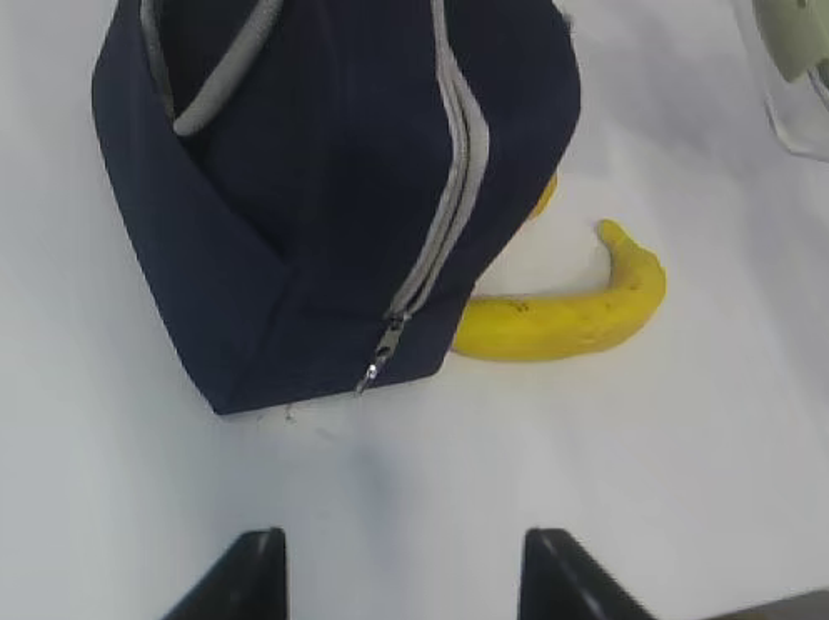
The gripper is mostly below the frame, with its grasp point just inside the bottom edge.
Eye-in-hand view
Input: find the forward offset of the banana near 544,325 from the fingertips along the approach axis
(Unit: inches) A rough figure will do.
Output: 14
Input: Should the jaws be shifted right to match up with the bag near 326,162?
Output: no
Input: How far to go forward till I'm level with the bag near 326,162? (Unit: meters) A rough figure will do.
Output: 0.19
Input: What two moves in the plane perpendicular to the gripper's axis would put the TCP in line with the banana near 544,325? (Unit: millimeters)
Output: right: 84 and down: 68
